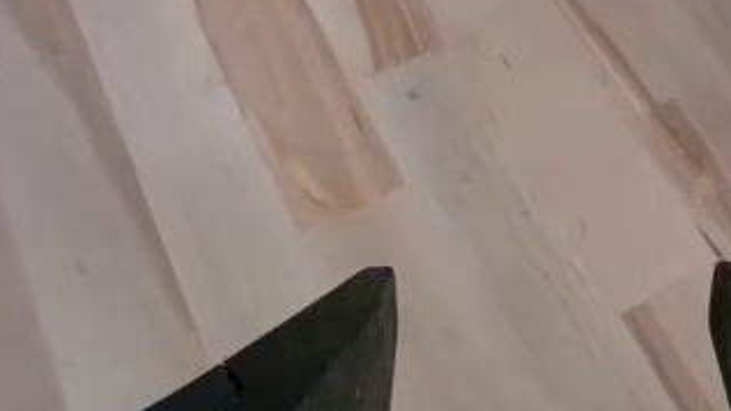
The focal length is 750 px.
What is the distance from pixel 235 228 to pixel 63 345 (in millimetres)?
69

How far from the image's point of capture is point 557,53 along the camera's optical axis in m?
0.30

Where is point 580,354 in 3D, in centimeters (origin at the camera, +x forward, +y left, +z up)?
(25.4, -7.5, -5.2)

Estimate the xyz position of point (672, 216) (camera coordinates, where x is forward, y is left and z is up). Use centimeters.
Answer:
(26.7, -11.5, -0.4)

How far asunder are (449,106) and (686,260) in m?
0.11

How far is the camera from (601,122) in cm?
28.5

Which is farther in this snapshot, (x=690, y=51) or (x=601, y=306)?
(x=690, y=51)

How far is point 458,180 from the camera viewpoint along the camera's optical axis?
28.4cm

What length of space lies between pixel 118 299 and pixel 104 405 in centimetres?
3.6

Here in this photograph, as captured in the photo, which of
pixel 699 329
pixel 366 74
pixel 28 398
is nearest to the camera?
pixel 699 329

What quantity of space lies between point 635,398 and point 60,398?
0.19 m

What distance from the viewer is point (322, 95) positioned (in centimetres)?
30.5

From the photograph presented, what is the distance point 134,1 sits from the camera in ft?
1.10

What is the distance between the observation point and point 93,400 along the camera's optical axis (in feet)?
0.89

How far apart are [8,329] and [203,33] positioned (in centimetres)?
13.3

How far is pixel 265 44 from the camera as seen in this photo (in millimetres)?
318

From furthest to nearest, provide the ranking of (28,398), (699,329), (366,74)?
(366,74) > (28,398) > (699,329)

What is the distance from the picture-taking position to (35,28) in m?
0.34

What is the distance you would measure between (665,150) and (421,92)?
0.325 ft

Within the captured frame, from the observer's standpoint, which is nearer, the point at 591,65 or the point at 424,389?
the point at 424,389

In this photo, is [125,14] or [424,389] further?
[125,14]

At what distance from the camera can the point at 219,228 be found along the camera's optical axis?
289 millimetres

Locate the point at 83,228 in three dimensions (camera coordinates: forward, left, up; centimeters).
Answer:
(29.7, 10.1, -0.8)
